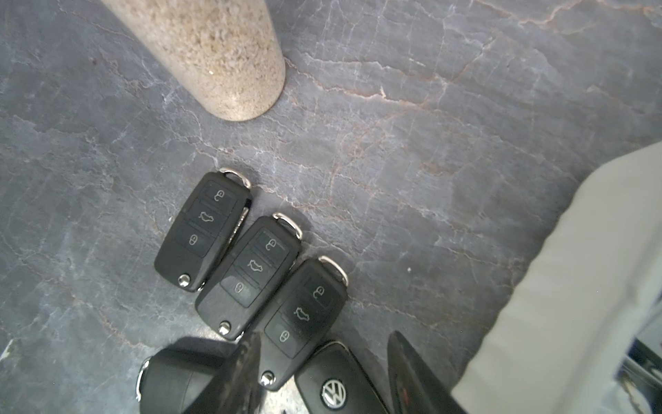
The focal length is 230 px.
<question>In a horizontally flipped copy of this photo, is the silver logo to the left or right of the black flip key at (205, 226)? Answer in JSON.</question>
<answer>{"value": "left"}</answer>
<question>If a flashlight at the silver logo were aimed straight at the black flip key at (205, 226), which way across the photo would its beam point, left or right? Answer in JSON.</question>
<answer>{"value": "left"}</answer>
